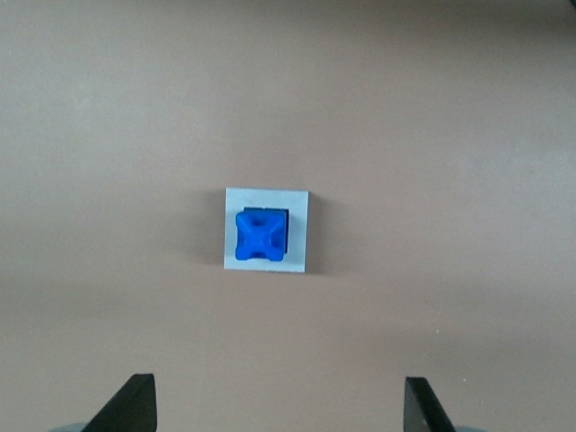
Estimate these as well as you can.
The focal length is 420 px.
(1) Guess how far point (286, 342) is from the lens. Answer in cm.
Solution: 56.1
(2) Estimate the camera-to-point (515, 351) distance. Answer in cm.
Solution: 54.8
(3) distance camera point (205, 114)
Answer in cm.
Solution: 54.1
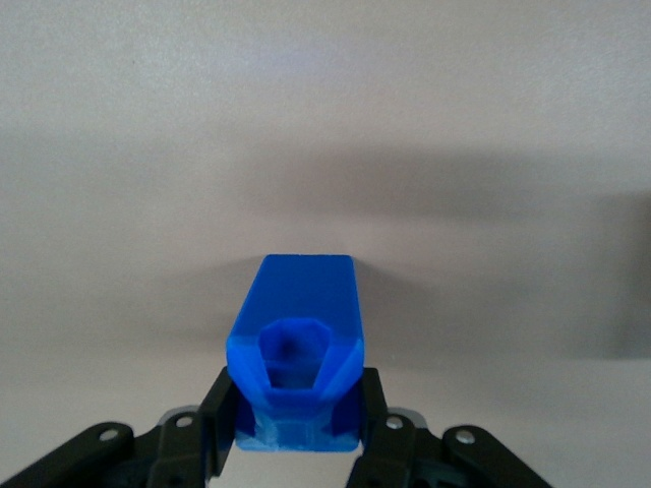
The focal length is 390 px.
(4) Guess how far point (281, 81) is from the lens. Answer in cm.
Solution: 17.8
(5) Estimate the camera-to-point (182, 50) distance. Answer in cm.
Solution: 17.4
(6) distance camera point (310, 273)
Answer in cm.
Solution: 17.9
